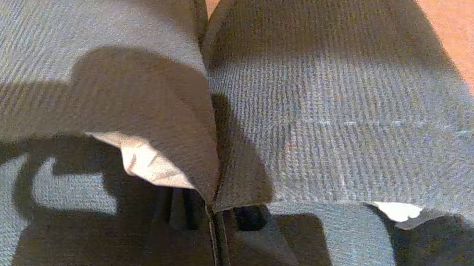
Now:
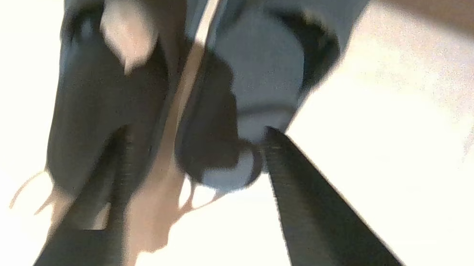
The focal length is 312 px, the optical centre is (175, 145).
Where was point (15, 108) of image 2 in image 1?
out of view
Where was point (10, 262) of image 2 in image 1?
out of view
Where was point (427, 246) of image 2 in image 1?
out of view
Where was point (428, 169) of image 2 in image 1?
out of view
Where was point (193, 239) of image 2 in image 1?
out of view
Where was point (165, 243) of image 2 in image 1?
out of view
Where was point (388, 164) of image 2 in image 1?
out of view
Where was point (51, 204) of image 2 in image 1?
out of view
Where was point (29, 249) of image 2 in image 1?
out of view
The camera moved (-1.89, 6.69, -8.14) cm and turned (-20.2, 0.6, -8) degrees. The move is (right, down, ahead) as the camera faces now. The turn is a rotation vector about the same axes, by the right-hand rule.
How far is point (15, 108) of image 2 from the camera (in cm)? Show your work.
In image 1: out of view, so can't triangulate
Depth by eye ≈ 24.1 cm
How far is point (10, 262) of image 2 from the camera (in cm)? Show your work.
In image 1: out of view, so can't triangulate
Depth by eye ≈ 26.2 cm
